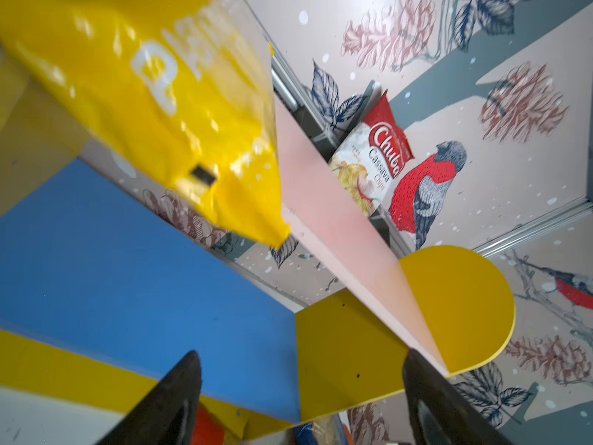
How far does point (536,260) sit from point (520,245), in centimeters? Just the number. 6.4
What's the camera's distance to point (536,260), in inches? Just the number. 30.4
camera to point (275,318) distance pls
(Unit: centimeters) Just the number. 53.5
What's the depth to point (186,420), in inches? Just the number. 3.3
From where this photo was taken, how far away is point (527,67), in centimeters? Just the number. 50.2
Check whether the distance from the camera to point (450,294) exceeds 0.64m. no
